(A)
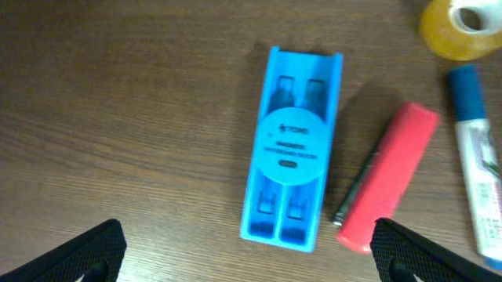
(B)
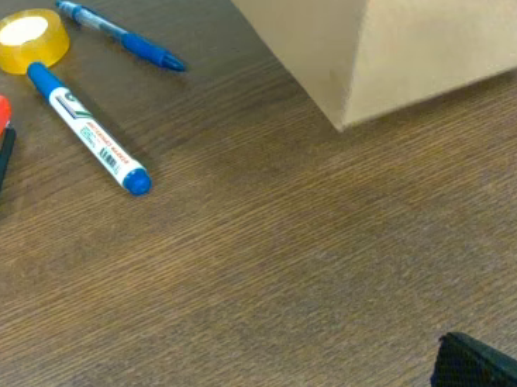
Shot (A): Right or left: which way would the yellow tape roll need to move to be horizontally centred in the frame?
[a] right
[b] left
[b] left
